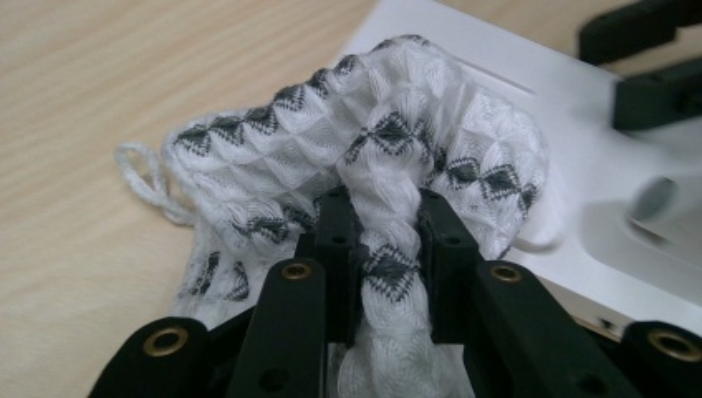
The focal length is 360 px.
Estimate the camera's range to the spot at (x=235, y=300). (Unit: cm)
8.8
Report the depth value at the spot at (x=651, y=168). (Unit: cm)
14.1
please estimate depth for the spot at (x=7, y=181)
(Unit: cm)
11.6
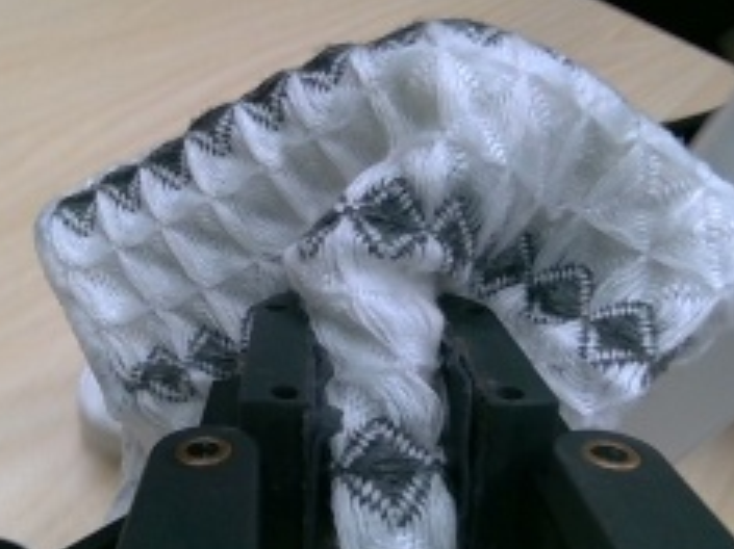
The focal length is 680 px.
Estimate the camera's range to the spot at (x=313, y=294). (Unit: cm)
8.9
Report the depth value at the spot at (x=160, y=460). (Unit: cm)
6.7
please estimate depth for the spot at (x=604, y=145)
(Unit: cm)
9.5
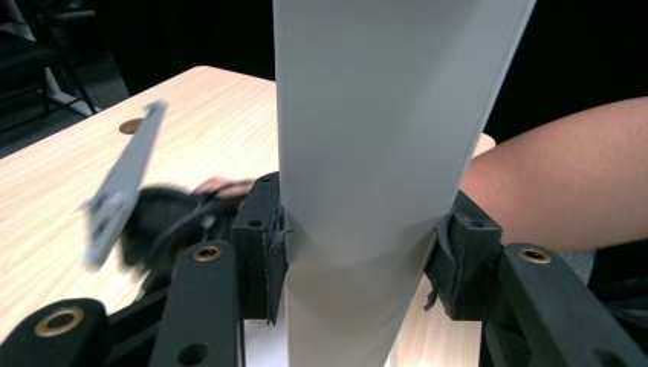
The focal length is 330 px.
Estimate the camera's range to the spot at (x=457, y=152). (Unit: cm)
6.9
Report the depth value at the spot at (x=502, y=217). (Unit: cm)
22.1
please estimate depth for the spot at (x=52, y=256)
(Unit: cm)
32.2
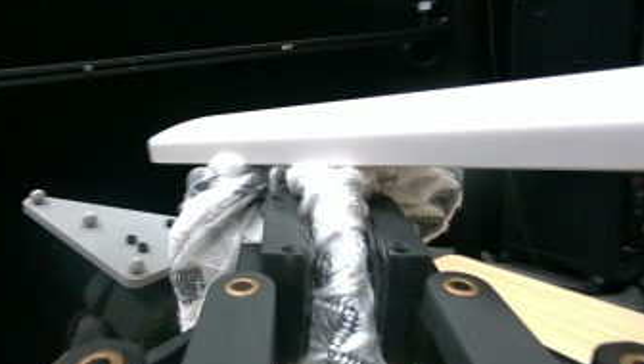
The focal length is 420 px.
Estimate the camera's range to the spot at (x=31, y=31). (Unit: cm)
92.7
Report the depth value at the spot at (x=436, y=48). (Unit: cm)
170.5
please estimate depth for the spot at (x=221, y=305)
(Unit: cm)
6.5
